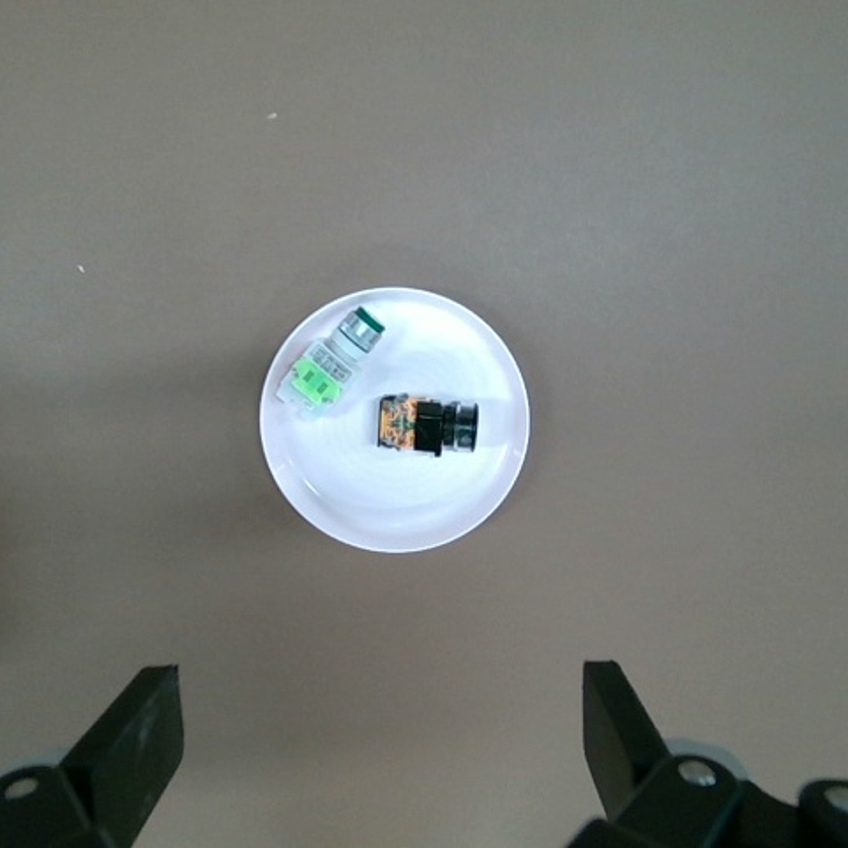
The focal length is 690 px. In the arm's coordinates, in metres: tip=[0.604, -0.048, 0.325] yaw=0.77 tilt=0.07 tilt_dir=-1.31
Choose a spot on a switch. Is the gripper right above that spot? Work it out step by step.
Switch: pixel (426, 424)
Going straight down, the gripper lands at: (419, 438)
Offset right in the image: about 0.005 m
Offset up in the image: about 0.009 m
Image right, in the arm's axes = (cos(yaw), sin(yaw)) = (cos(0.77), sin(0.77)) = (0.718, 0.696)
Image up, in the arm's axes = (-sin(yaw), cos(yaw)) = (-0.696, 0.718)
Move = offset right * image right + offset up * image up = 0.005 * (0.718, 0.696) + 0.009 * (-0.696, 0.718) = (-0.003, 0.010) m
New position = tip + move = (0.604, -0.048) + (-0.003, 0.010) = (0.601, -0.038) m
Length of the move = sqrt((-0.003)^2 + 0.010^2) = 0.010 m
Lined up (within 0.02 m)? 0.010 < 0.02, so yes
